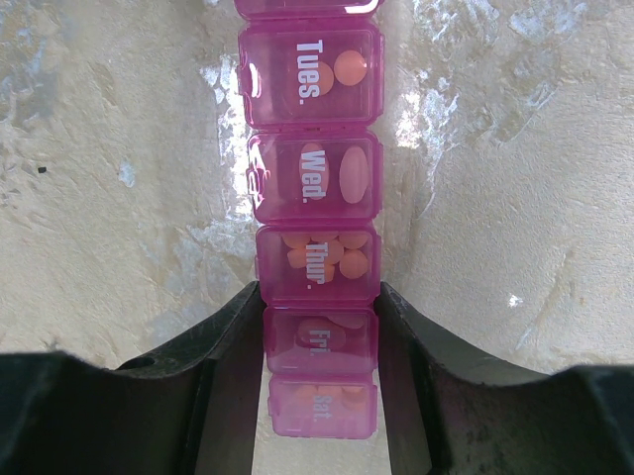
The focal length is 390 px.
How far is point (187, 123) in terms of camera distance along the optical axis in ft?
0.445

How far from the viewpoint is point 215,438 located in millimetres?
73

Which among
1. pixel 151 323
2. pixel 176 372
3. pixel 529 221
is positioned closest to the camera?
pixel 176 372

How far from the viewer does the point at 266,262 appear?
126 mm

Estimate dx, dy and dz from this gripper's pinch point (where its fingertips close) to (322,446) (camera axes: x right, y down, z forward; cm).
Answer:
(0.0, 7.6, 3.0)

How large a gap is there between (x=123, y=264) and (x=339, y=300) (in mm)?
90

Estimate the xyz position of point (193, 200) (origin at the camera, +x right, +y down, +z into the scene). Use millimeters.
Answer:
(-49, -16, 145)

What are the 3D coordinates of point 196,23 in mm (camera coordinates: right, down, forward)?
(-42, -72, 125)

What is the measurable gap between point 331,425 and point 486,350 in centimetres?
6.9

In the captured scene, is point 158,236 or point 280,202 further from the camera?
point 158,236

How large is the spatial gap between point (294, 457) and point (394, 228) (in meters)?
0.120

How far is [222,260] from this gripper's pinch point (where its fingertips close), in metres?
0.040

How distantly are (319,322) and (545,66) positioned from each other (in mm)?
111

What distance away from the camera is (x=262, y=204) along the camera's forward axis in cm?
12.0

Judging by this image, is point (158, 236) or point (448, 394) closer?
point (448, 394)

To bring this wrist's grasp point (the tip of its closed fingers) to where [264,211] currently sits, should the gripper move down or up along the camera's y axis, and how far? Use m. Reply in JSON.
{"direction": "up", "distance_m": 0.028}

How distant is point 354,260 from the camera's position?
12.5cm

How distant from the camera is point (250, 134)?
0.135 m

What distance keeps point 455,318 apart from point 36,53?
0.586 ft

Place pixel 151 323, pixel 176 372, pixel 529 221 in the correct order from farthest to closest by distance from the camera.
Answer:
pixel 151 323
pixel 529 221
pixel 176 372

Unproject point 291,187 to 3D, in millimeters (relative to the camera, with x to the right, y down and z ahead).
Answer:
(-10, -17, 117)

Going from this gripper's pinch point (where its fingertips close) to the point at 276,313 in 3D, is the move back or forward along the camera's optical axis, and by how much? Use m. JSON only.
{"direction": "back", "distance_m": 0.018}

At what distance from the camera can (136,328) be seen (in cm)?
16.4

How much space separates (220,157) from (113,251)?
5.9cm

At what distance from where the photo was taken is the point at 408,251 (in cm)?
14.6

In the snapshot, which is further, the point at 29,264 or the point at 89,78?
the point at 29,264

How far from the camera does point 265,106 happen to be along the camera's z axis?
111 mm
